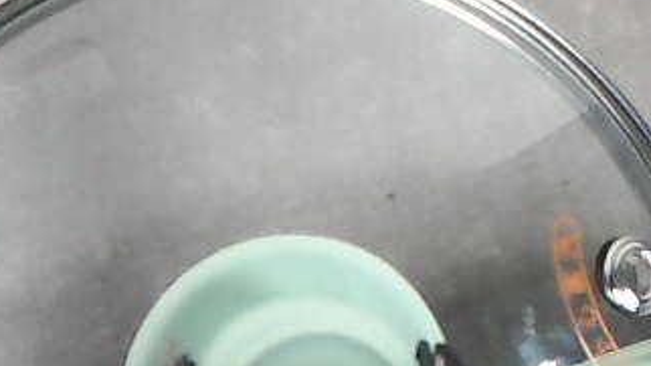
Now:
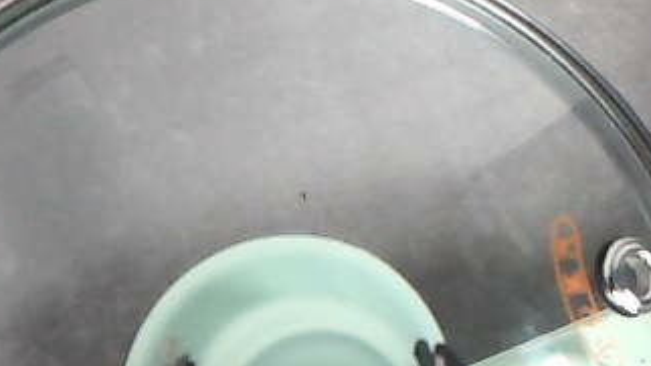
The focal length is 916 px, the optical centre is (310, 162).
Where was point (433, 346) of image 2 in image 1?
on the gripper
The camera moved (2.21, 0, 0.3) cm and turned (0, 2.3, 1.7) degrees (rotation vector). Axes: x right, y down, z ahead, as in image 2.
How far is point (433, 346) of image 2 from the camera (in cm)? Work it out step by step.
Same point in image 1: it moves with the camera, so can't triangulate
Estimated depth ≈ 11.8 cm
